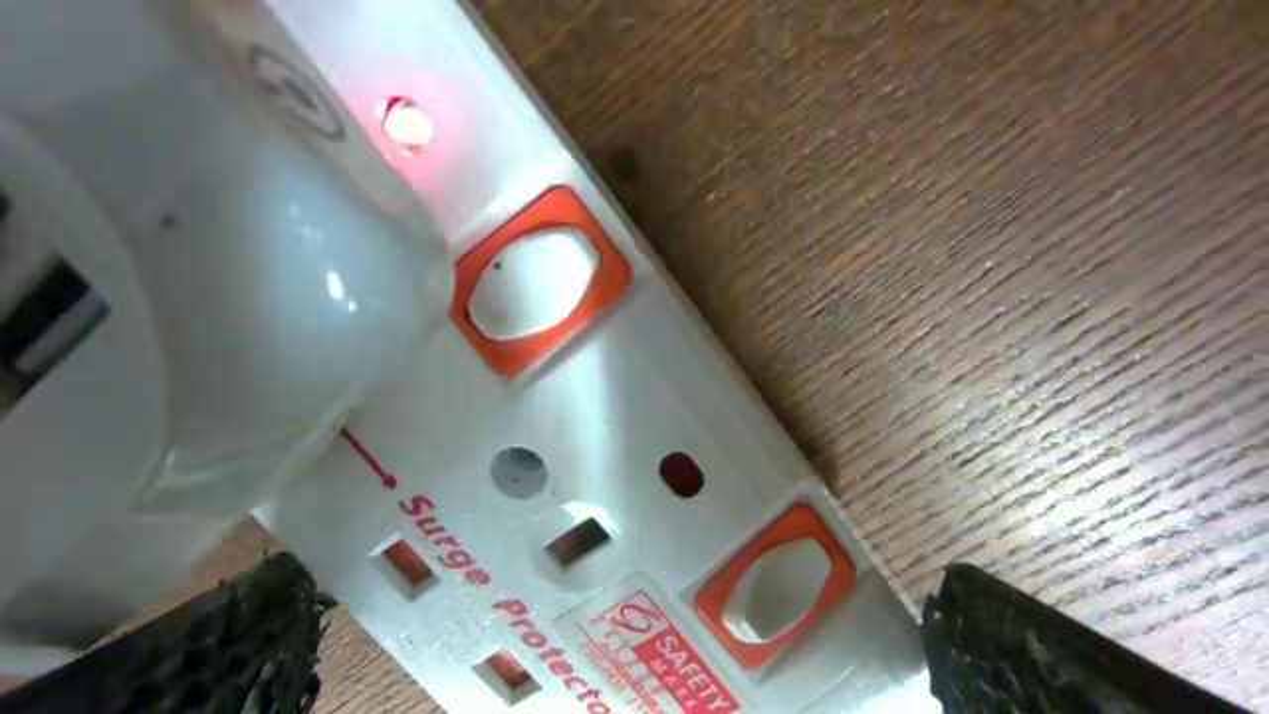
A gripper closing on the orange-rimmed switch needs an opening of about 0.8 inches.
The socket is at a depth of 3.4 inches.
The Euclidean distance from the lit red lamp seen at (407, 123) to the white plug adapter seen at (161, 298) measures 1.5 inches.
